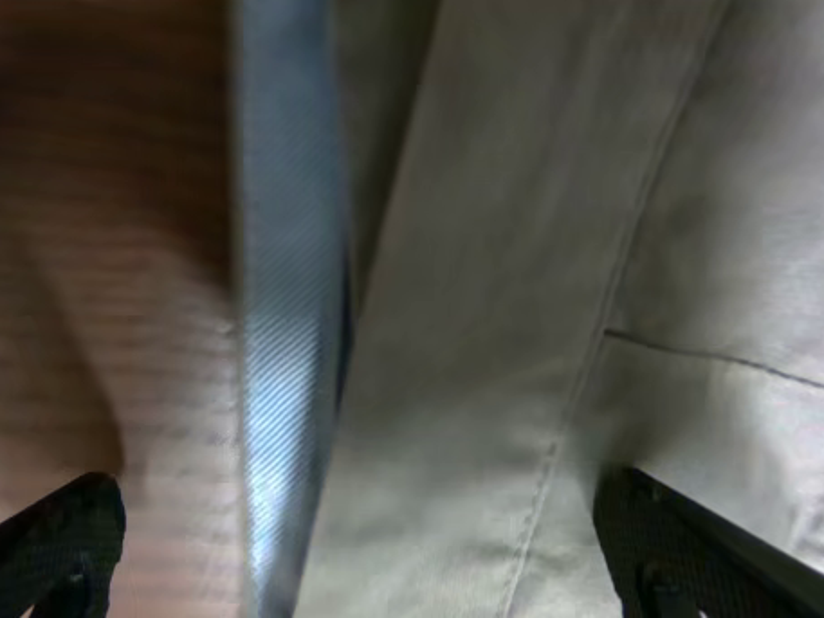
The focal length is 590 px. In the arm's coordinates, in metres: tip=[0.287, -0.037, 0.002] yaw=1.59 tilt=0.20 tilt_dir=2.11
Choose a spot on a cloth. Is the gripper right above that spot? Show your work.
Cloth: pixel (650, 292)
Spot straight below the gripper: (349, 469)
Offset right in the picture ≈ 0.049 m
Offset up in the picture ≈ 0.033 m
Picture right, in the arm's axes = (cos(yaw), sin(yaw)) = (cos(1.59), sin(1.59)) = (-0.019, 1.000)
Picture up, in the arm's axes = (-sin(yaw), cos(yaw)) = (-1.000, -0.019)
Move = offset right × picture right + offset up × picture up = 0.049 × (-0.019, 1.000) + 0.033 × (-1.000, -0.019) = (-0.034, 0.048) m
Target = tip + move = (0.287, -0.037) + (-0.034, 0.048) = (0.253, 0.011) m
Distance to move = √((-0.034)² + 0.048²) = 0.059 m
Lined up (within 0.02 m)? 0.059 ≥ 0.02, so no
